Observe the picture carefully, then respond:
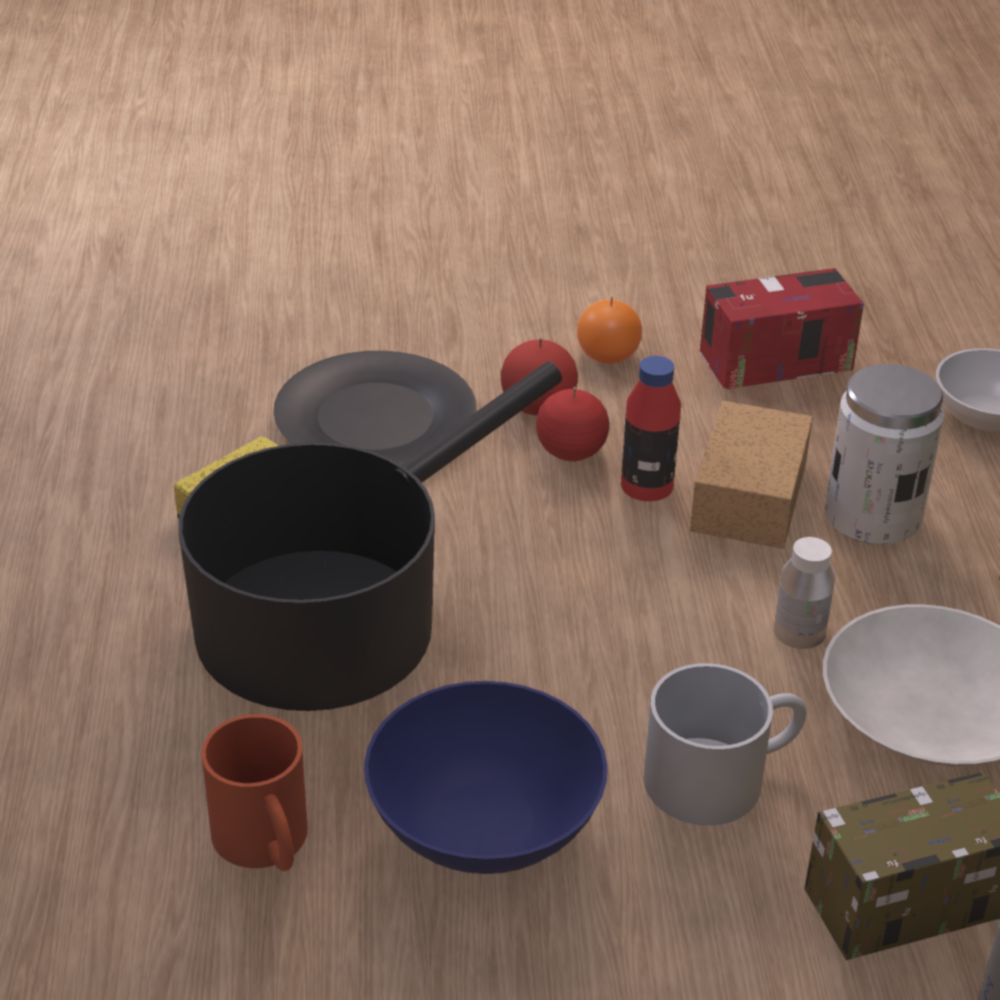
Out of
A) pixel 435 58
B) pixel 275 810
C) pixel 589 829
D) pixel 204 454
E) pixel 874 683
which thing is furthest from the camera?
pixel 435 58

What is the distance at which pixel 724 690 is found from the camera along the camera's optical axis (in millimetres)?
1390

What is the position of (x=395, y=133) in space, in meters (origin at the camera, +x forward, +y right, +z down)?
(2.216, -0.125, -0.437)

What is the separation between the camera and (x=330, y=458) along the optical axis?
1536mm

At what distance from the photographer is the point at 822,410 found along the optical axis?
177.9cm

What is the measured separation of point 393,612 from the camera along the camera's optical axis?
141.9cm

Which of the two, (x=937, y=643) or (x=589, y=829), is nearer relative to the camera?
(x=589, y=829)

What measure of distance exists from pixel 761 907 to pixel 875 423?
17.49 inches

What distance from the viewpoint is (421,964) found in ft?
4.126

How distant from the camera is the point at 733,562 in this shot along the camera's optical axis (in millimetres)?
1598

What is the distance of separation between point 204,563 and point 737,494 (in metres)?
0.454

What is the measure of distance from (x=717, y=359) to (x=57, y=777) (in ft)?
2.518

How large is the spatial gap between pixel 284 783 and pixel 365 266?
822 mm

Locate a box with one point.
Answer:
[751, 474]

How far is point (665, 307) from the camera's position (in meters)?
1.920

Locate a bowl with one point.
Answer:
(920, 682)

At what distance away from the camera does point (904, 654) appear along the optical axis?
1.497m

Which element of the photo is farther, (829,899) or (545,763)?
(545,763)

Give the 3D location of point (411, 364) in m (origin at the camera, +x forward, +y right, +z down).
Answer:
(1.807, -0.086, -0.132)
